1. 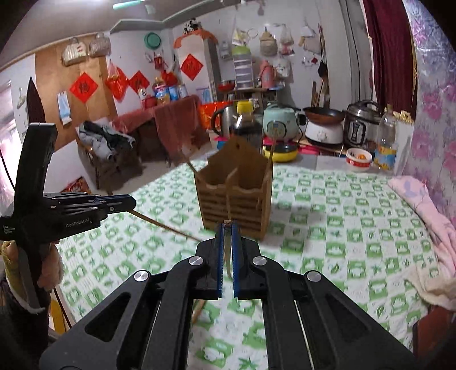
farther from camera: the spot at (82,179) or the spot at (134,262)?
spot at (82,179)
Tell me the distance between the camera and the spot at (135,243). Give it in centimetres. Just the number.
35.5
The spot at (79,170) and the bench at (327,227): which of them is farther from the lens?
spot at (79,170)
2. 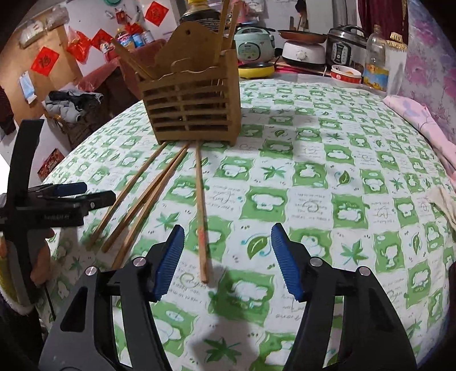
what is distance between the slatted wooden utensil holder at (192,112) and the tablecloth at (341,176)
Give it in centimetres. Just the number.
21.7
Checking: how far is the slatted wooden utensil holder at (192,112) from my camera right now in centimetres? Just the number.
23.3
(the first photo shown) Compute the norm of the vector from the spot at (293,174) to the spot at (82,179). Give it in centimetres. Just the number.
228.6
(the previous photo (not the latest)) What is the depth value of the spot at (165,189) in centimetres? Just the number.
59.5
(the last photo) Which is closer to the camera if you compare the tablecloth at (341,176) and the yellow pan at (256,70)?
tablecloth
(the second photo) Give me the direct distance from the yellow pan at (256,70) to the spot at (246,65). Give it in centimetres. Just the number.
7.4
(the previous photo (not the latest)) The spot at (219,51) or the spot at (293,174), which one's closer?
spot at (293,174)
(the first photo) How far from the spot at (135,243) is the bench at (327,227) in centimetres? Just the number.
44.9
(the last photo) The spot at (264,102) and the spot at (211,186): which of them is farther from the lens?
spot at (264,102)
